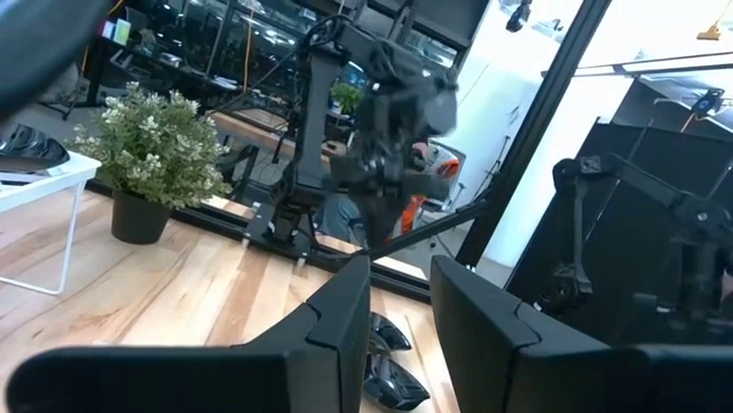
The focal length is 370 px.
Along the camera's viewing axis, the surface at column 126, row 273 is 0.47 metres out.
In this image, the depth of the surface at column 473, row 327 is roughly 0.07 metres.
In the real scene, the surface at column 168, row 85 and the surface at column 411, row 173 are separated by 3.91 metres, point to point.
